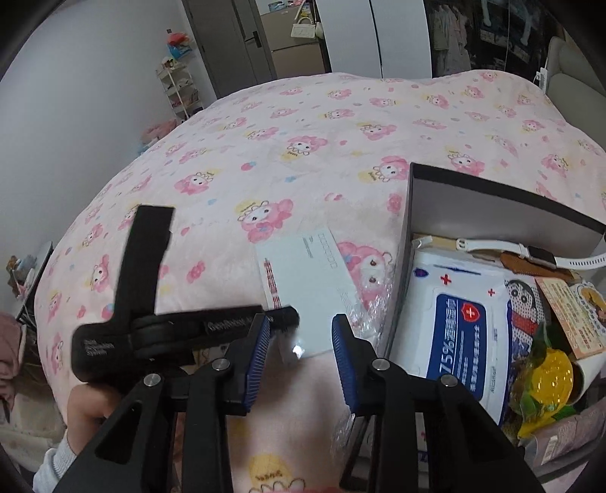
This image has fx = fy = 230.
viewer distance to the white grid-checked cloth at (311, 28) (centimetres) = not in the image
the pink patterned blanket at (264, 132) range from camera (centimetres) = 52.6
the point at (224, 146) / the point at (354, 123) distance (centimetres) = 32.9
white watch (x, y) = (489, 245)
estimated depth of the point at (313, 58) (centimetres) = 134.8
